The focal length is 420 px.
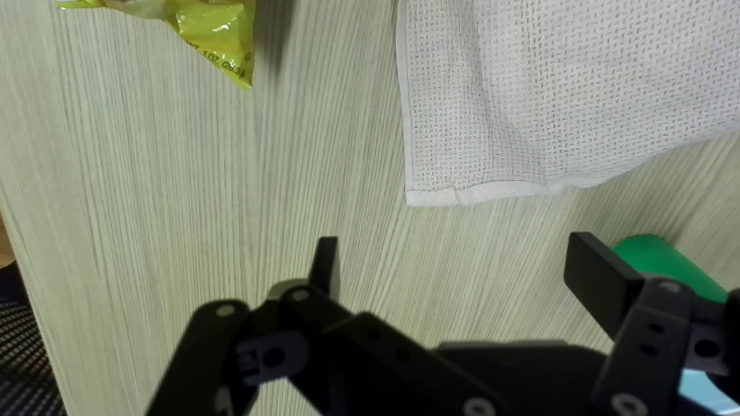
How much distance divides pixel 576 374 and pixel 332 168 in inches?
11.94

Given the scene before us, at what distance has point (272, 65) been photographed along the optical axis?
33.6 cm

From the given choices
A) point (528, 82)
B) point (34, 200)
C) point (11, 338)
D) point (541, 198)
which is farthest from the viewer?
point (11, 338)

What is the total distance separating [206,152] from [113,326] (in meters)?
0.28

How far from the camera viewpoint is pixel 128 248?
0.45m

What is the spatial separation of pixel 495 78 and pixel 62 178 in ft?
1.34

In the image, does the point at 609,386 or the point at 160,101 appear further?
the point at 160,101

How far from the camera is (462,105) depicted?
33.1 centimetres

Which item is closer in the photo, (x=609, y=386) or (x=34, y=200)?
(x=609, y=386)

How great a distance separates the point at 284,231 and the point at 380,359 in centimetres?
33.9

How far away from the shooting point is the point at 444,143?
1.141ft

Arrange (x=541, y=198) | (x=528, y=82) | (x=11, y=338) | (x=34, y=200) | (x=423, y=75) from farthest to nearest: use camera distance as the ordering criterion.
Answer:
1. (x=11, y=338)
2. (x=34, y=200)
3. (x=541, y=198)
4. (x=423, y=75)
5. (x=528, y=82)

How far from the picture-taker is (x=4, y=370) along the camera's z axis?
1442 mm

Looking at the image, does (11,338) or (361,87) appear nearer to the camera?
(361,87)

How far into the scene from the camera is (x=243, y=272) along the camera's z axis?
44.3 cm

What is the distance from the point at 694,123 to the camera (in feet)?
0.97

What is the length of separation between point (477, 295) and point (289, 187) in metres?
0.21

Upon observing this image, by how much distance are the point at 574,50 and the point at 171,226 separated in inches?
15.18

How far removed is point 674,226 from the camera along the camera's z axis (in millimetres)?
356

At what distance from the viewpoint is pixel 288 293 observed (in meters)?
0.12

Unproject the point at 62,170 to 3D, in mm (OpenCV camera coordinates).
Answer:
(-297, -36, 406)

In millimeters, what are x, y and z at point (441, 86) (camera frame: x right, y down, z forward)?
(53, -94, 327)

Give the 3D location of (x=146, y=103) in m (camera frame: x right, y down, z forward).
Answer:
(-0.194, -0.090, 0.364)
